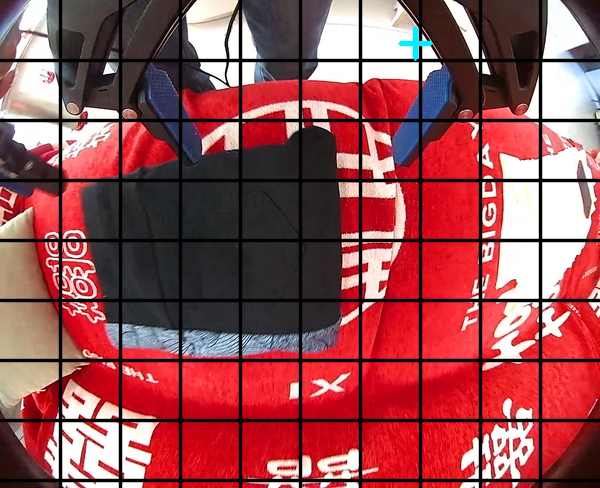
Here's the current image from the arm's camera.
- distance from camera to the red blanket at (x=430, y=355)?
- About 308 millimetres.
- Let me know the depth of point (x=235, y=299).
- I'd say 191 millimetres.
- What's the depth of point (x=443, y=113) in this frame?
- Estimated at 65 millimetres.
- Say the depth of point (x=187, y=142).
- Estimated at 92 millimetres.
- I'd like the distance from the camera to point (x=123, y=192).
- Its depth is about 167 millimetres.
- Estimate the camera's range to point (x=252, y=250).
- Close to 184 millimetres.
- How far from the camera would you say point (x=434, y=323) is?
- 290 millimetres, roughly.
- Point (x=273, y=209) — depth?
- 179 millimetres.
